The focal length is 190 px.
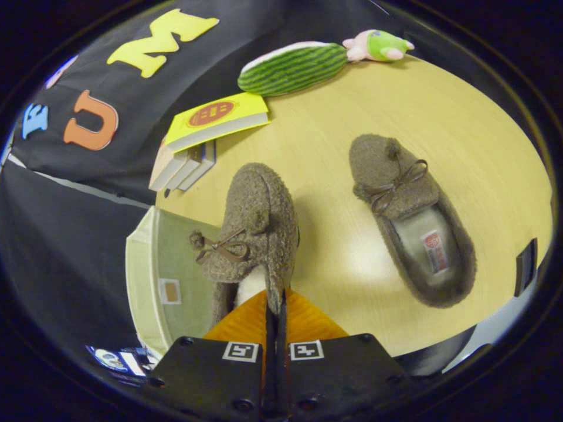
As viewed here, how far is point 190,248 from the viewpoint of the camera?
0.25 metres

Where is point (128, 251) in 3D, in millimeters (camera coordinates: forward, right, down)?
(300, -333, 100)

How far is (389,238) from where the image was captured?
18.7 cm

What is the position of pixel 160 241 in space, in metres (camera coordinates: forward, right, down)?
(0.217, -0.165, 0.047)

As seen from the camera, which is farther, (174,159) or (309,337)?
(174,159)

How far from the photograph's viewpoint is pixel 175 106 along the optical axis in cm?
52.2

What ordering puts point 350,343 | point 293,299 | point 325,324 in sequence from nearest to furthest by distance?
1. point 350,343
2. point 325,324
3. point 293,299

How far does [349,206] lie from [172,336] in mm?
312

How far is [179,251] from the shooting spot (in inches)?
9.28

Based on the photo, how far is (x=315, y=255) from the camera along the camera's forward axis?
247 millimetres

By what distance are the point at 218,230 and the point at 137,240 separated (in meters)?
0.21

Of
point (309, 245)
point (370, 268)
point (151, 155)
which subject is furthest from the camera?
point (151, 155)

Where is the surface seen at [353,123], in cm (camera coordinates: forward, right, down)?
(27.4, 12.6, -17.1)

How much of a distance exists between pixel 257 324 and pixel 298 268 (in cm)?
17.2

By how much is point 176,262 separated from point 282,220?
181 mm

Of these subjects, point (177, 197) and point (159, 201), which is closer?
point (177, 197)

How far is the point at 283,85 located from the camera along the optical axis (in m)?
0.36

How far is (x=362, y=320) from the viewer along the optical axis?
0.18m

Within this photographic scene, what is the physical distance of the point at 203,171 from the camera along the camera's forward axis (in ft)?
1.64

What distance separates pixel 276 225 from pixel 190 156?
0.43m

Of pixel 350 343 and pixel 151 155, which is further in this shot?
pixel 151 155

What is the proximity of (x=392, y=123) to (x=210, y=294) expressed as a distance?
418 mm

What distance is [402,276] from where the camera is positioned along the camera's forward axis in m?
0.17
